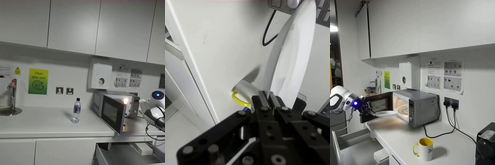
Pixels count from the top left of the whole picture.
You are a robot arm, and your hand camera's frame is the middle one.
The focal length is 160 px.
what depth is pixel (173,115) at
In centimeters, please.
About 159.1 centimeters
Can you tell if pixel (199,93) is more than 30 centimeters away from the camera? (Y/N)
Y
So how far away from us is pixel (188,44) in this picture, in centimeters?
About 28.9 centimeters
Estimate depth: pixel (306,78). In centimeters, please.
About 100.0 centimeters
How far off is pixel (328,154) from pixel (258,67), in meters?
About 0.608 meters
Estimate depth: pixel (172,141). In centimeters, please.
About 147.2 centimeters
